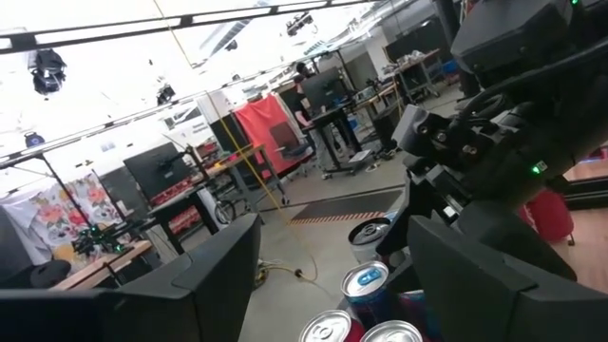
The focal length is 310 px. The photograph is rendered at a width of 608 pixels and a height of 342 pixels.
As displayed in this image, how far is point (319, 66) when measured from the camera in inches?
207.62

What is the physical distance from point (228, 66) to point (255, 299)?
3892 mm

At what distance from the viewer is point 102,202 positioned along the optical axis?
3.581 meters

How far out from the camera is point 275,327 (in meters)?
2.063

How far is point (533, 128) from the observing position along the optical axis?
205 millimetres

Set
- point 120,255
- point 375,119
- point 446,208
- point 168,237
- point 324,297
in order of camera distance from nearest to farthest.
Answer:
1. point 446,208
2. point 324,297
3. point 120,255
4. point 168,237
5. point 375,119

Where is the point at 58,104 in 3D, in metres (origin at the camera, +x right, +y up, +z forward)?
(-3.124, 0.879, 3.828)

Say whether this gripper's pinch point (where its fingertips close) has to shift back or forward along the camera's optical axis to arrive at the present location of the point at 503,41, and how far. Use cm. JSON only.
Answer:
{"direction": "forward", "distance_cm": 6.5}

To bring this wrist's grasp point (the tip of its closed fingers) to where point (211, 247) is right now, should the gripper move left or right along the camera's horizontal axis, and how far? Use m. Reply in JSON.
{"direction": "left", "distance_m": 0.034}

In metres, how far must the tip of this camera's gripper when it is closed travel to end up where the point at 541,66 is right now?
0.167

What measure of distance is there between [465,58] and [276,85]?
211.63 inches

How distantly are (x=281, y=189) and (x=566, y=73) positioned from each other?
15.745ft

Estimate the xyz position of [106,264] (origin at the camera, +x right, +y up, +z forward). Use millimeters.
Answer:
(-1482, -672, 2260)

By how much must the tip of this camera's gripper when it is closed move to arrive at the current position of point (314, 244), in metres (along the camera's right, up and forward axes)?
(0.068, -0.657, 2.838)

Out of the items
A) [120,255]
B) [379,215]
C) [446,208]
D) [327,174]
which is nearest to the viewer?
[446,208]

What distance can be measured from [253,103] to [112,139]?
7.183 feet

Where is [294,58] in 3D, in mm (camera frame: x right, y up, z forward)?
(-217, 1970, 5240)

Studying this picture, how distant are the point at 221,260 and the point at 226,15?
3.695 m

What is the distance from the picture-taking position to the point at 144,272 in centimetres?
255.5

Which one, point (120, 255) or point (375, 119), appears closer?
point (120, 255)

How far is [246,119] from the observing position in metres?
5.218

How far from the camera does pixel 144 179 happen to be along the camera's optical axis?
2.835 meters

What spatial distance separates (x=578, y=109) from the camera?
0.193m

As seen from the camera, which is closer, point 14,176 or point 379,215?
point 379,215

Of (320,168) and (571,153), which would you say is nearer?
(571,153)

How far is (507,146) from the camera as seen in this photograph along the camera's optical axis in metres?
0.208

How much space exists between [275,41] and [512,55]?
17.891 ft
